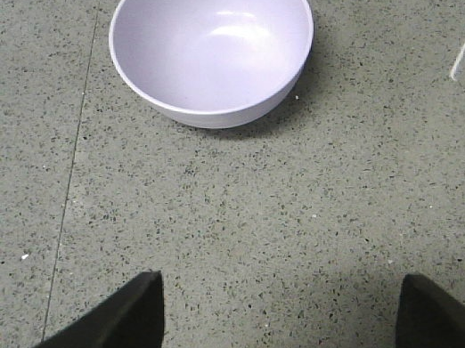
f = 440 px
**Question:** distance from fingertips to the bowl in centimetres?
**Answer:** From the end effector fingertips to the bowl it is 26.3 cm.

